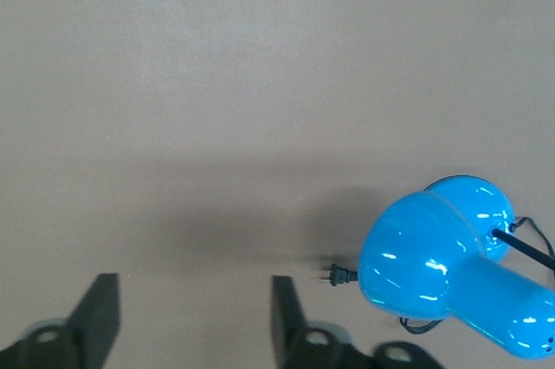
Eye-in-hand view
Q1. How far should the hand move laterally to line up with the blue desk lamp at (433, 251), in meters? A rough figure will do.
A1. Right 0.17m

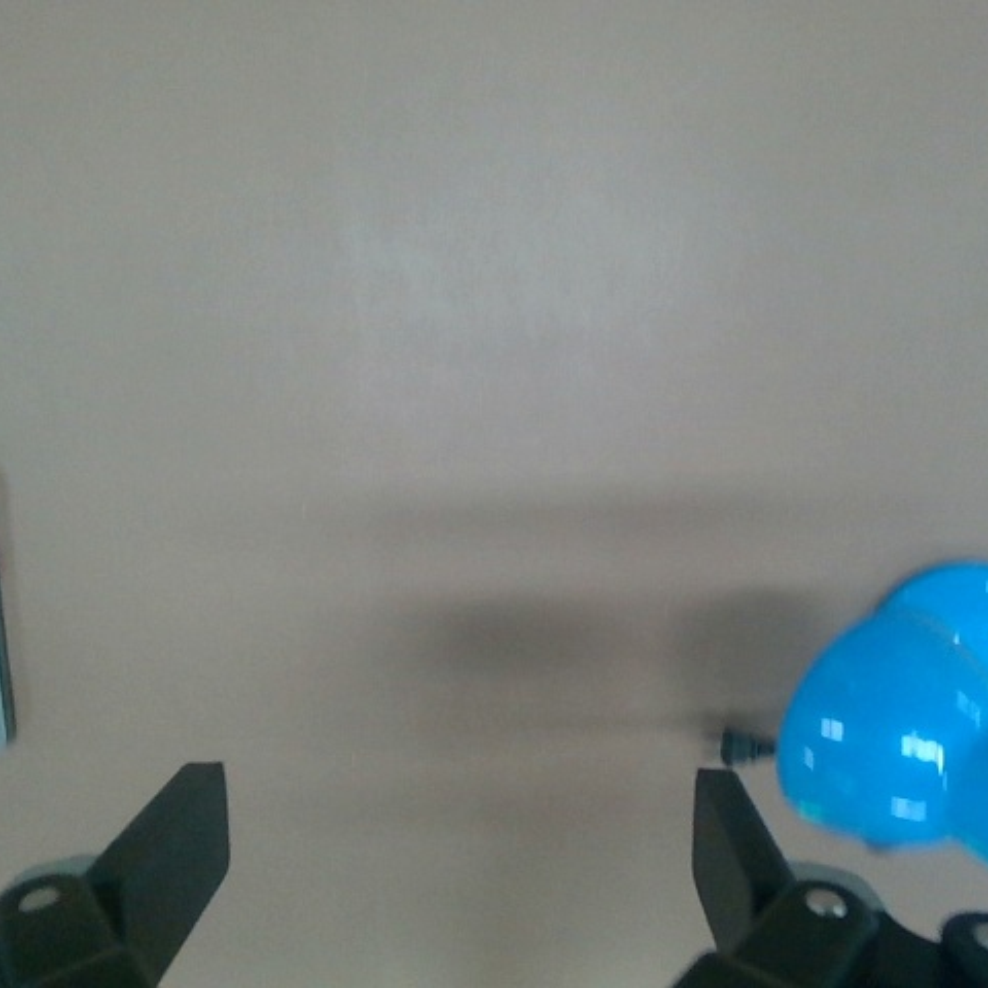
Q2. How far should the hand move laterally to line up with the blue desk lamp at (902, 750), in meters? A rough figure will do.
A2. Right 0.17m

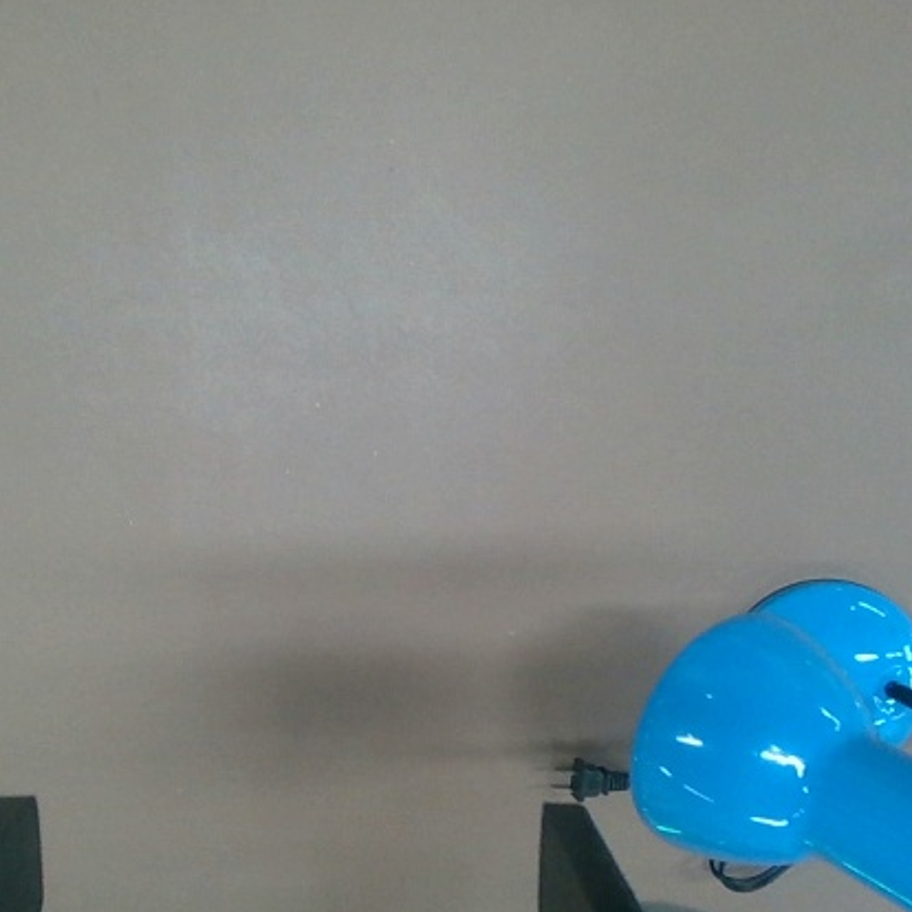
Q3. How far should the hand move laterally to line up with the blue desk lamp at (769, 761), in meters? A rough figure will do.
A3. Right 0.18m

